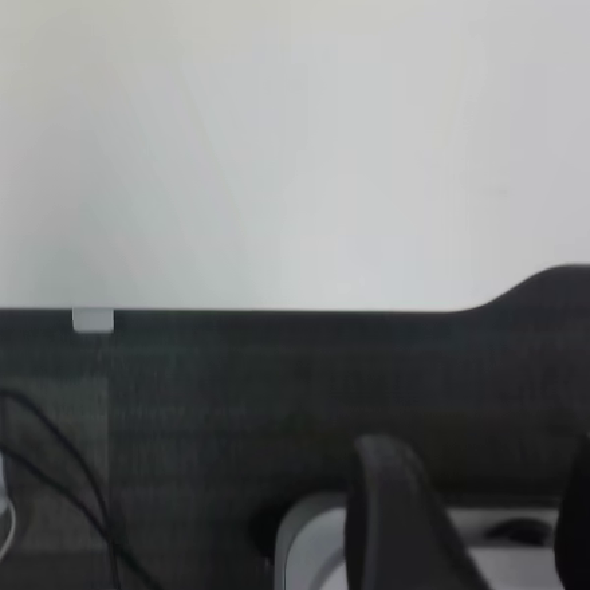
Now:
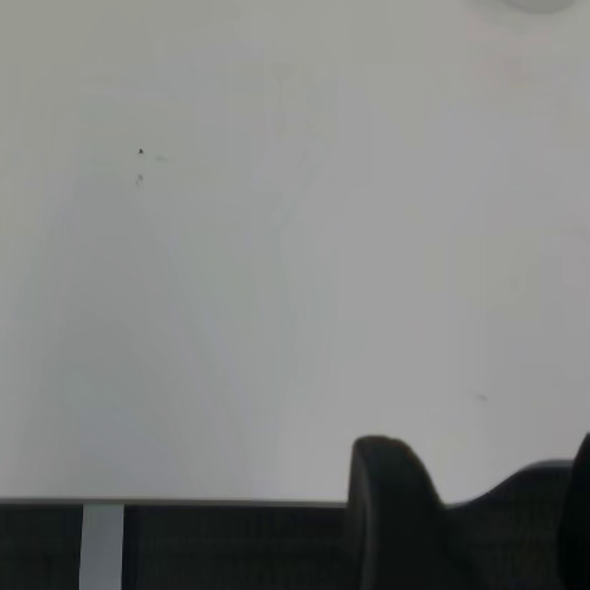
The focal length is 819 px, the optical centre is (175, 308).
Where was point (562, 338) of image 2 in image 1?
out of view
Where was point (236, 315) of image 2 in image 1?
[236, 101]
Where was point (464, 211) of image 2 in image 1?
out of view
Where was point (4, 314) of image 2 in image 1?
out of view
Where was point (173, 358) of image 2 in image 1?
[164, 153]
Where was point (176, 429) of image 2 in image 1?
[168, 235]
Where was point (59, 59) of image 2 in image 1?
out of view
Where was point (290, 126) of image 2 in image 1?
out of view
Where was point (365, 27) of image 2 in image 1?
out of view
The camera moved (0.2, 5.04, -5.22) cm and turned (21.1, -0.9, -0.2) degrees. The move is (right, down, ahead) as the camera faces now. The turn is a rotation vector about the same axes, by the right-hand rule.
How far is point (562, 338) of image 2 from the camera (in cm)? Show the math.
Match in image 1: out of view, so can't triangulate
Estimated depth ≈ 49.4 cm
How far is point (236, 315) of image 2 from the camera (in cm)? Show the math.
Match in image 1: (236, 101)
Lens distortion: small
With the camera's turn undone = (236, 101) rotated by (-21.1, 0.9, 0.2) degrees = (248, 408)
Parallax in y = 408 - 315 = 93 px
Pixels from centre = 408 - 308 = 100 px
Depth = (focal length × move down - pixels from centre × move ahead) / parallax = (819 × 5.04 - 100 × (-5.22)) / 93 = (4127.76 - (-522)) / 93 = 4649.76 / 93 = 50.0 cm
